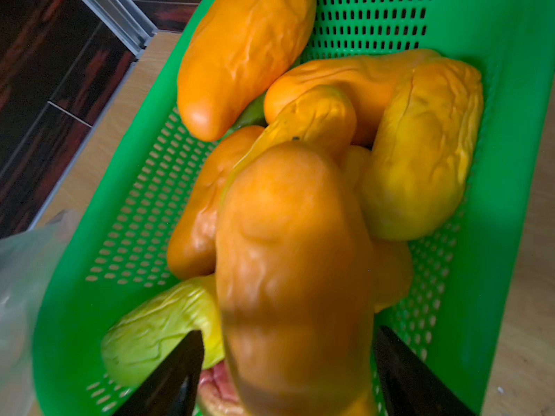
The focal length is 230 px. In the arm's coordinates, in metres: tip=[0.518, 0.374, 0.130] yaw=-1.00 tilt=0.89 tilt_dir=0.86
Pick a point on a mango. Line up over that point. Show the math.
Mango: at (291, 271)
Going straight down, the gripper lands at: (284, 341)
Offset right in the image ≈ 0.009 m
Offset up in the image ≈ 0.023 m
Image right, in the arm's axes = (cos(yaw), sin(yaw)) = (cos(-1.00), sin(-1.00)) = (0.540, -0.841)
Image up, in the arm's axes = (-sin(yaw), cos(yaw)) = (0.841, 0.540)
Move = offset right × image right + offset up × image up = 0.009 × (0.540, -0.841) + 0.023 × (0.841, 0.540) = (0.024, 0.005) m
New position = tip + move = (0.518, 0.374) + (0.024, 0.005) = (0.542, 0.379) m
Distance to move = √(0.024² + 0.005²) = 0.025 m
Lined up already (within 0.02 m)? 0.025 ≥ 0.02, so no
